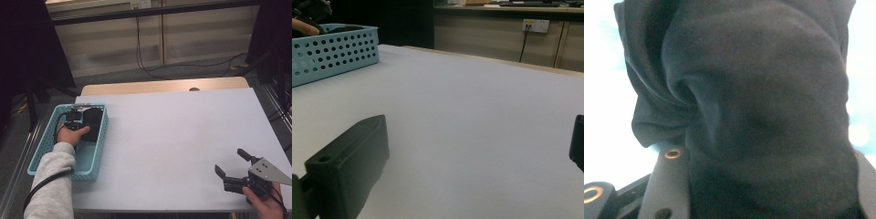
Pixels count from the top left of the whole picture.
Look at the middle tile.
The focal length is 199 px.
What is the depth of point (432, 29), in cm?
132.6
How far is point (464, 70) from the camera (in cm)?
43.3
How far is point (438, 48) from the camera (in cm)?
180.2
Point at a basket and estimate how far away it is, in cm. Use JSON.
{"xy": [323, 52], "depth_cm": 38.2}
